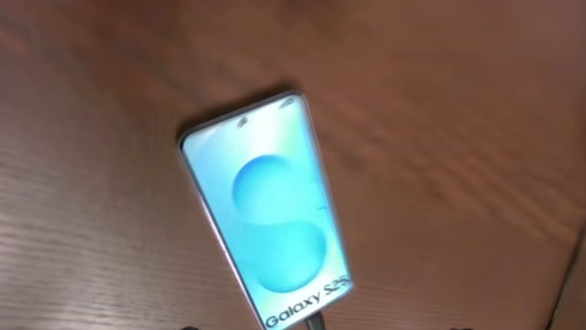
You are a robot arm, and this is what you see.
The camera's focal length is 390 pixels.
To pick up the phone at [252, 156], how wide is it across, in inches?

approx. 2.8 inches

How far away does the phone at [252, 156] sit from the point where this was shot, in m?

approx. 0.210 metres

